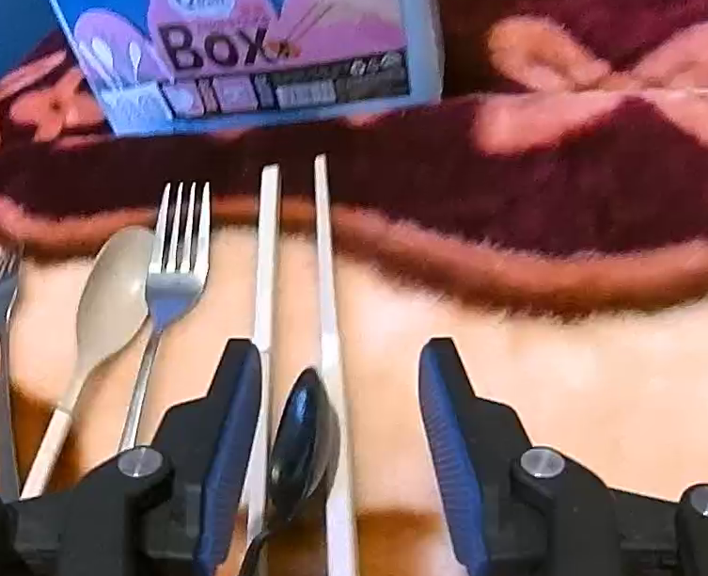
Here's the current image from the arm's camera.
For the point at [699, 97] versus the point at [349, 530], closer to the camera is the point at [349, 530].
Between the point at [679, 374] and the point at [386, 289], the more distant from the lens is the point at [386, 289].
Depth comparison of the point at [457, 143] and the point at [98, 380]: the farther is the point at [457, 143].
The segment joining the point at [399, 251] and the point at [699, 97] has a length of 151mm.
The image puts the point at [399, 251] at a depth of 196mm.
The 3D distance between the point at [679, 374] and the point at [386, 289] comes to 95mm.
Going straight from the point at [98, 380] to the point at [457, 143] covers 164mm.
